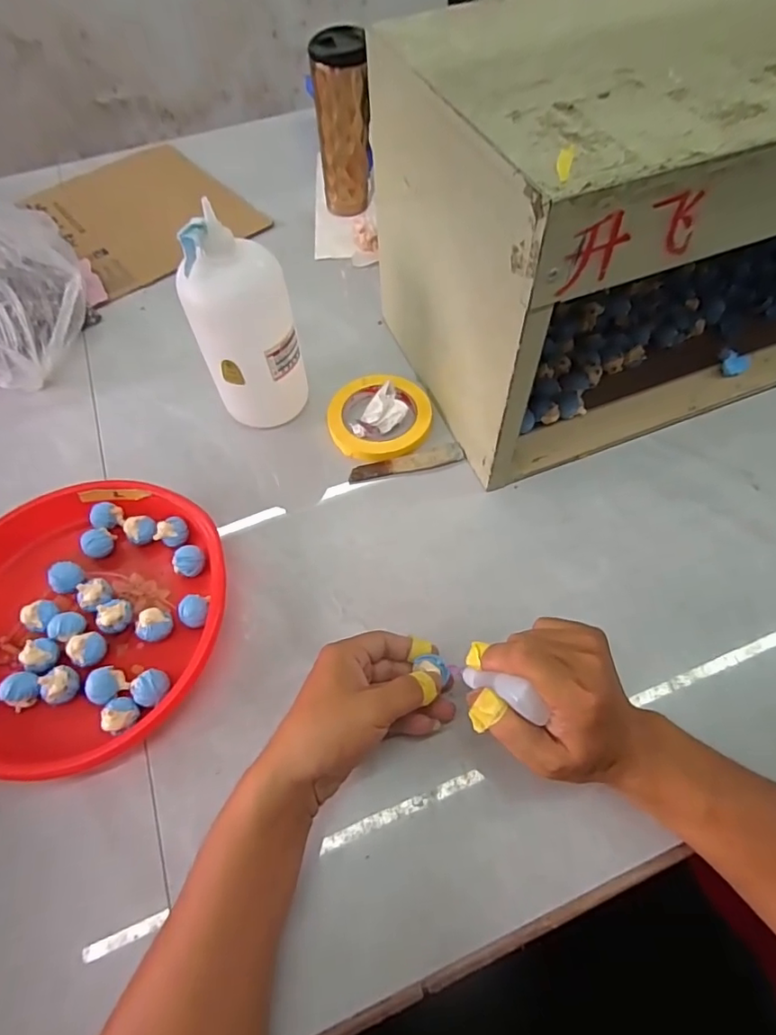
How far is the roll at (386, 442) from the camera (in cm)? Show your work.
Endpoints: (326, 418), (433, 418)
Real size ≈ 11.4 cm
Size in pixels = 433 - 326 = 107 px
Focal length ≈ 530 px
Depth = focal length · real size / size in pixels = 530 · 11.4 / 107 = 56.5 cm
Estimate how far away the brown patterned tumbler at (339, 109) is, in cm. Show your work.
Endpoints: (335, 25), (346, 217)
Real size ≈ 25.2 cm
Size in pixels = √((346 - 335)² + (217 - 25)²) = 192 px
Depth = focal length · real size / size in pixels = 530 · 25.2 / 192 = 69.6 cm
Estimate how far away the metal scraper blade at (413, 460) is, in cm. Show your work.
Endpoints: (348, 480), (462, 451)
Real size ≈ 12.0 cm
Size in pixels = √((462 - 348)² + (480 - 451)²) = 118 px
Depth = focal length · real size / size in pixels = 530 · 12.0 / 118 = 53.9 cm
